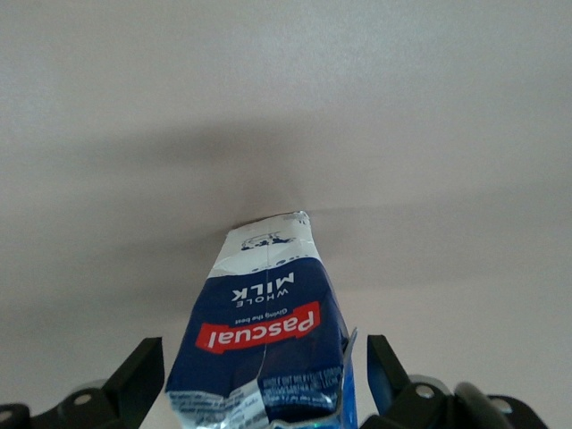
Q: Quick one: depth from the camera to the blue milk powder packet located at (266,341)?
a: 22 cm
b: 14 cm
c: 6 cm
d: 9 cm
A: b
